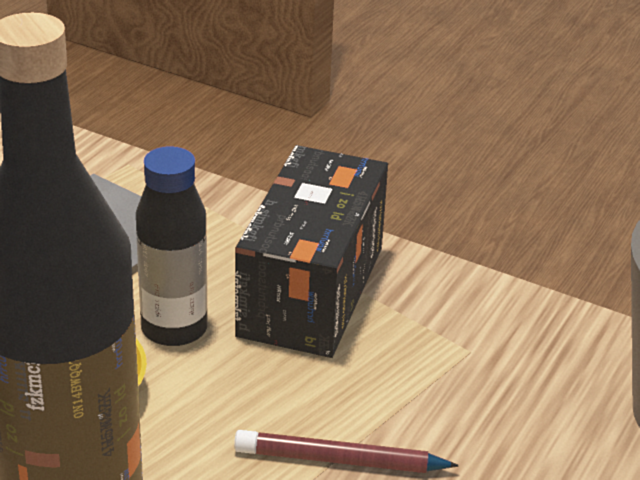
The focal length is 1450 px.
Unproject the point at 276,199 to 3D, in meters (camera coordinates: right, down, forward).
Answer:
(-0.027, -0.026, 0.915)

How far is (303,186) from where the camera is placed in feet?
3.046

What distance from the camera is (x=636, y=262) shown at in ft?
2.613

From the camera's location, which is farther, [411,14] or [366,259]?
[411,14]

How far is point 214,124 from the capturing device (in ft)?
7.566

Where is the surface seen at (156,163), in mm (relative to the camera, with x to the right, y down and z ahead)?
(-96, -45, 848)

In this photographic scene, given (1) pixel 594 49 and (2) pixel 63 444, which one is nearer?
(2) pixel 63 444

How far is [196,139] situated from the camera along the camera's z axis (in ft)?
7.441

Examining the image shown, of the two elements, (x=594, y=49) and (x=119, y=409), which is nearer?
(x=119, y=409)

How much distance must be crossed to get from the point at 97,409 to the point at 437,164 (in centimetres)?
158.4

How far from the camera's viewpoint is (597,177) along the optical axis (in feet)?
7.285

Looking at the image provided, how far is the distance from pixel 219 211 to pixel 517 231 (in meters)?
1.126

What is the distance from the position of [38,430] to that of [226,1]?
5.489 feet

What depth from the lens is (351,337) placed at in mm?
920

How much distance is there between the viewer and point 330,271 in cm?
86.3

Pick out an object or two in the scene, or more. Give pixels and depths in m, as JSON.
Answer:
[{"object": "bottle", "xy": [171, 250], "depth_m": 0.863}, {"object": "marker", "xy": [339, 452], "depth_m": 0.821}]

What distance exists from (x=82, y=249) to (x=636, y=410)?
1.239 feet

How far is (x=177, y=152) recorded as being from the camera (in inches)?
33.78
